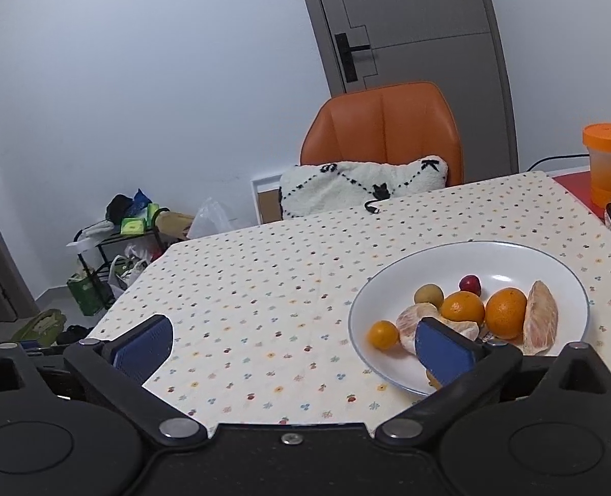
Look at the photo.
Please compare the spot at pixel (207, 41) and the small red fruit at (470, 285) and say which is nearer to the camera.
the small red fruit at (470, 285)
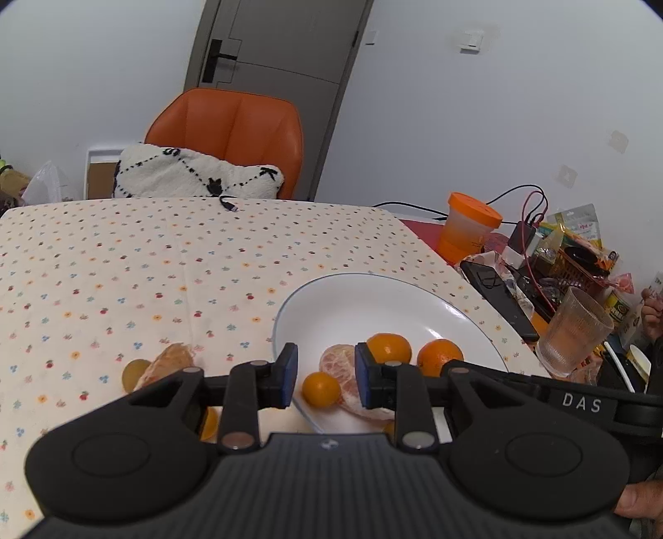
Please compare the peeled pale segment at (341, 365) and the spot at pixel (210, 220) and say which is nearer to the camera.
the peeled pale segment at (341, 365)
